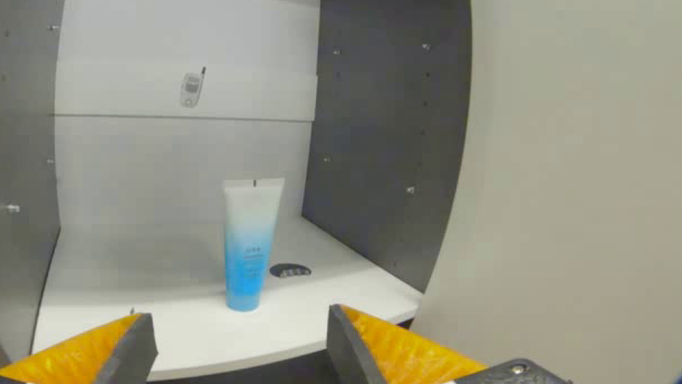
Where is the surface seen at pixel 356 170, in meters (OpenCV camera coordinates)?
(0.021, -0.032, 0.476)

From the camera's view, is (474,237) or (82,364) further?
(474,237)

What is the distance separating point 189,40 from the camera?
413 mm

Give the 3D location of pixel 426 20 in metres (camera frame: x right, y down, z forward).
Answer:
(0.106, -0.204, 0.345)

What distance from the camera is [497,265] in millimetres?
292

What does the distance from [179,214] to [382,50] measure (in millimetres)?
380

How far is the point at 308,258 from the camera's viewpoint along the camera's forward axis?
1.471 feet

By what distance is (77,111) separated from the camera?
35.0 cm

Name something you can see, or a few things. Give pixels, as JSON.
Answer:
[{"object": "pale cabinet door", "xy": [601, 111]}]

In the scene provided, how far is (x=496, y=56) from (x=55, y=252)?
1.693ft

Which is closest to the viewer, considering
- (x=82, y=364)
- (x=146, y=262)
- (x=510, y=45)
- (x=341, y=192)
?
(x=82, y=364)

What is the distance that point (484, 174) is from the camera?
0.30m

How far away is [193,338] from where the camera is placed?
25.9cm

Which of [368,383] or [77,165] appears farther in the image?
[77,165]

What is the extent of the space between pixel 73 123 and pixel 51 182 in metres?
0.10

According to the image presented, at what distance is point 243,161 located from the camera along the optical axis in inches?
20.28

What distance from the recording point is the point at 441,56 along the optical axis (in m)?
0.34

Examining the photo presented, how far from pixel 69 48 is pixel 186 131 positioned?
21.1cm
